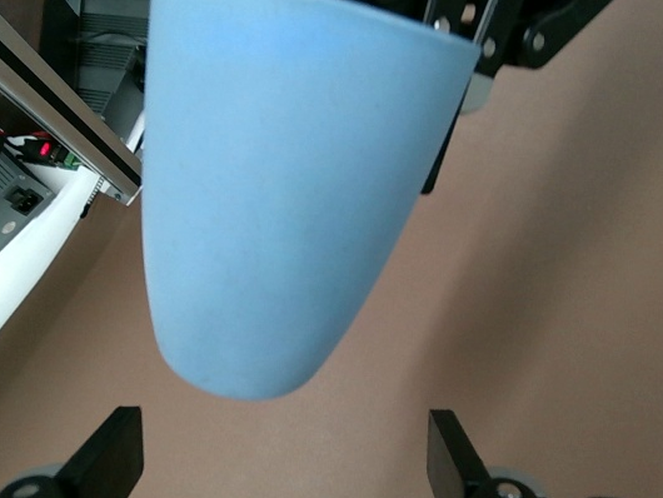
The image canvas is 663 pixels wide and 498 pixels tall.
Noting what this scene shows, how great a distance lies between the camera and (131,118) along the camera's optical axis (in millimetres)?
617

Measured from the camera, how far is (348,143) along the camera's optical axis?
115 millimetres

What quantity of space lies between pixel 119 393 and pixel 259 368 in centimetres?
41.0

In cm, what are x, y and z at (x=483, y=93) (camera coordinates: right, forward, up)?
(5.2, 16.4, 5.3)

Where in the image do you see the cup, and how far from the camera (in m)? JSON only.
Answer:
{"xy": [277, 180], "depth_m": 0.118}

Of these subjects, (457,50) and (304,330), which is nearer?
(457,50)

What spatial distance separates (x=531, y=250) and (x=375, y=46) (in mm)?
436

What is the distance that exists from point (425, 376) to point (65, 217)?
461mm

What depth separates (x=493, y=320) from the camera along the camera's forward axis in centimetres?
47.5

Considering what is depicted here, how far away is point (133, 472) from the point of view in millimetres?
144

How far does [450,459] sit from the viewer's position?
0.121 meters

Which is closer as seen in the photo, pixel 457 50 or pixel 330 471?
pixel 457 50

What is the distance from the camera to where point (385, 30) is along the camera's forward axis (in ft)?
0.338

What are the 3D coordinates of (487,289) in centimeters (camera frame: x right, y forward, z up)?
(15.4, 48.6, -4.0)

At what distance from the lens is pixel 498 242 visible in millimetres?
501

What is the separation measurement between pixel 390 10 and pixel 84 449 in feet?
0.474

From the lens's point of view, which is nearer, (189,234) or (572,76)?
(189,234)

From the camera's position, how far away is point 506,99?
0.560m
